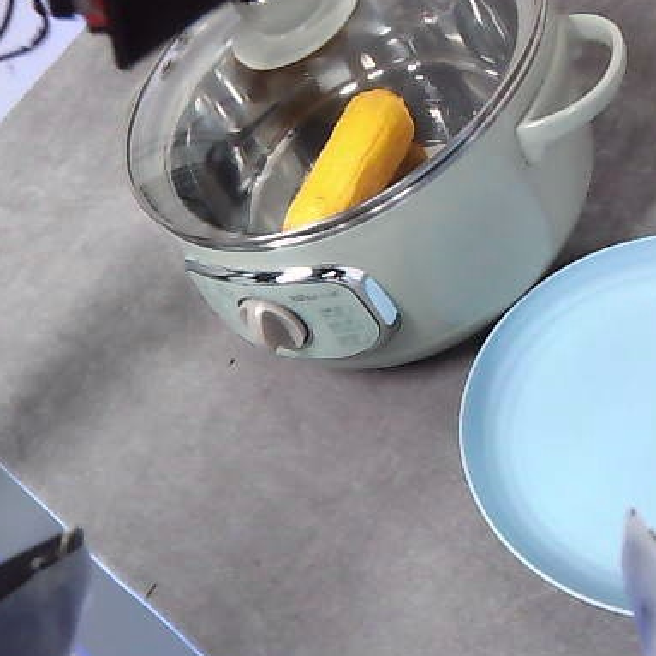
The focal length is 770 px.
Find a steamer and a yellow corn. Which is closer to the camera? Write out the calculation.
Steamer: at (470, 249), depth ≈ 38.1 cm
Yellow corn: at (350, 155), depth ≈ 44.4 cm
Compare the depths: 38.1 < 44.4
Closer: steamer
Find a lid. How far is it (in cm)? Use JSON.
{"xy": [453, 60], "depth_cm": 47.5}
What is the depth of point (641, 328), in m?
0.409
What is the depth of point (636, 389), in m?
0.396
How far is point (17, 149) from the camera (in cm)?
77.8
